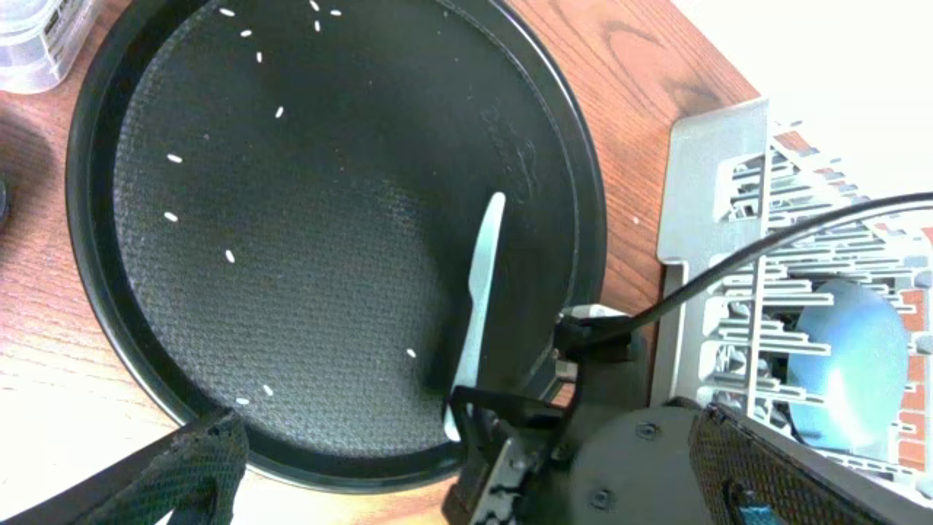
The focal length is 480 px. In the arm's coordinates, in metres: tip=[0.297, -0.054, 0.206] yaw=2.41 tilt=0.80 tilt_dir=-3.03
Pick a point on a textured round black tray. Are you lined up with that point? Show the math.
Textured round black tray: pixel (273, 223)
Where the gripper would land, going straight down: (257, 352)
Gap right in the image ~ 0.005 m
Gap up in the image ~ 0.074 m
Image right, in the arm's axes = (cos(yaw), sin(yaw)) = (cos(2.41), sin(2.41)) = (-0.744, 0.668)
Image up, in the arm's axes = (-sin(yaw), cos(yaw)) = (-0.668, -0.744)
Move = gap right * image right + gap up * image up = 0.005 * (-0.744, 0.668) + 0.074 * (-0.668, -0.744) = (-0.053, -0.052) m
Goal = tip + move = (0.297, -0.054) + (-0.053, -0.052) = (0.244, -0.106) m
Distance to move = sqrt((-0.053)**2 + (-0.052)**2) = 0.074 m
Lined up (within 0.02 m)? 0.074 >= 0.02, so no
